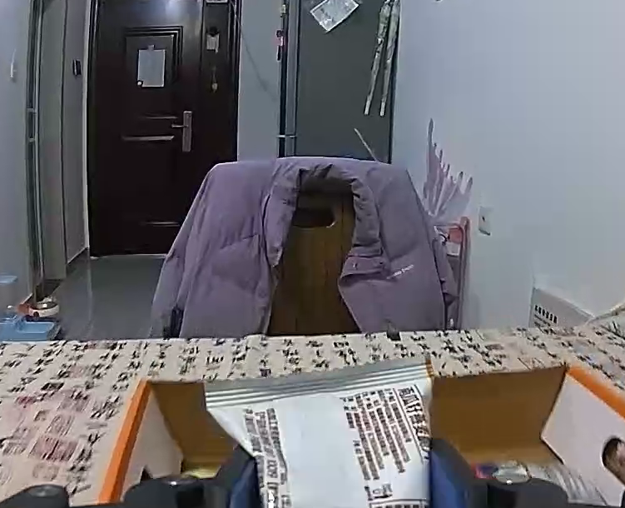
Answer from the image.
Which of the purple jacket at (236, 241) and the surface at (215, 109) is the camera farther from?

The surface at (215, 109)

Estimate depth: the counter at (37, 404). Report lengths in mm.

518 mm

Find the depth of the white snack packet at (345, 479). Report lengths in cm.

12.7 cm

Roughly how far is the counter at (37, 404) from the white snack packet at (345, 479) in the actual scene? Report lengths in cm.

47.7 cm

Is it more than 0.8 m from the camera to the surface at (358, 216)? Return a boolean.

True

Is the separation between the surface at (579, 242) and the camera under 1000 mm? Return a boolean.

False

